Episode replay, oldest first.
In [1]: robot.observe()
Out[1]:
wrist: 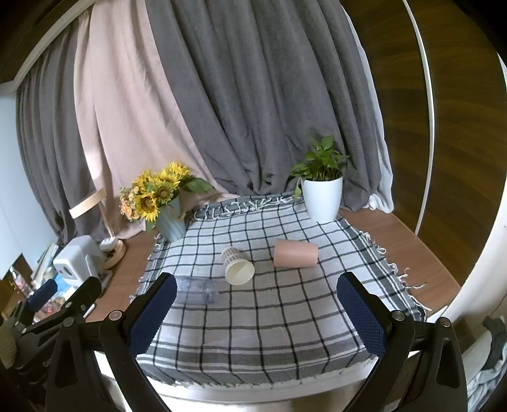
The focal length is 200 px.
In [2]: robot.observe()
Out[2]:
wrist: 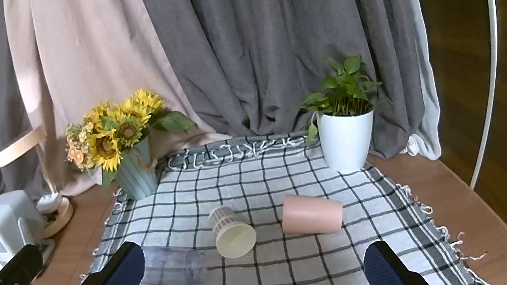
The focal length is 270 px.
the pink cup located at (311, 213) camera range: 459mm
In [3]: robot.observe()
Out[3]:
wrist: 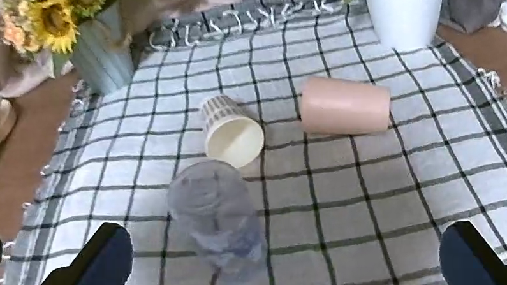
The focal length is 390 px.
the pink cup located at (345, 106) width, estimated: 68mm
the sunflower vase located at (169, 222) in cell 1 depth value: 653mm
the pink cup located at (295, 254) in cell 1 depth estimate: 456mm
